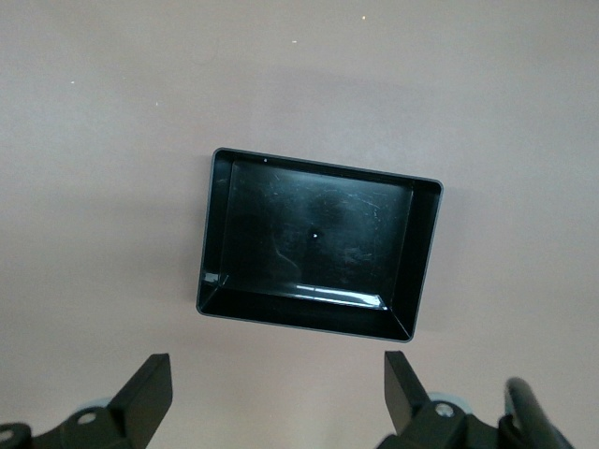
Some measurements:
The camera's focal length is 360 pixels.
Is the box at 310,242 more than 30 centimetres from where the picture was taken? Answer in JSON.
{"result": true}

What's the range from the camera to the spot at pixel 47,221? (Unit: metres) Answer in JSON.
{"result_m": 0.616}

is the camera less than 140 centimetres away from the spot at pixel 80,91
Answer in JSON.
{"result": true}

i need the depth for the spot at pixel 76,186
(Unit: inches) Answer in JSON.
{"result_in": 23.9}

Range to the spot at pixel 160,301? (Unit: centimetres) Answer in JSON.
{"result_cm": 63.5}

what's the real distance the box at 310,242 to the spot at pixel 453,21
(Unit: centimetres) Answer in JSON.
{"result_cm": 41.7}

